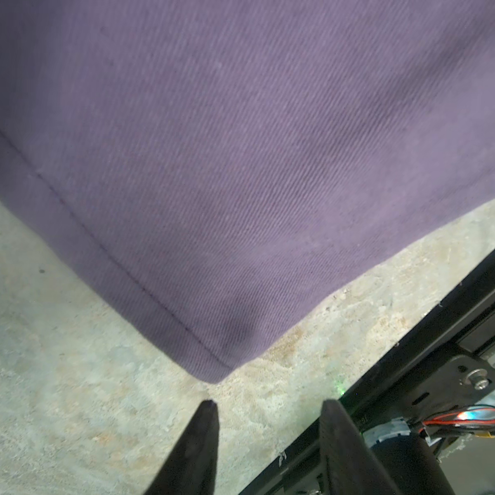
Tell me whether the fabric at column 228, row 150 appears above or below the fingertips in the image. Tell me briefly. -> The fabric at column 228, row 150 appears above the fingertips in the image.
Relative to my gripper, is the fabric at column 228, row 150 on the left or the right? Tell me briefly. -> The fabric? left.
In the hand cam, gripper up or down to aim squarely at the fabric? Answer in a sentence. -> It's up.
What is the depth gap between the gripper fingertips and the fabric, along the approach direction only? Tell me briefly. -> 4.2 cm forward.
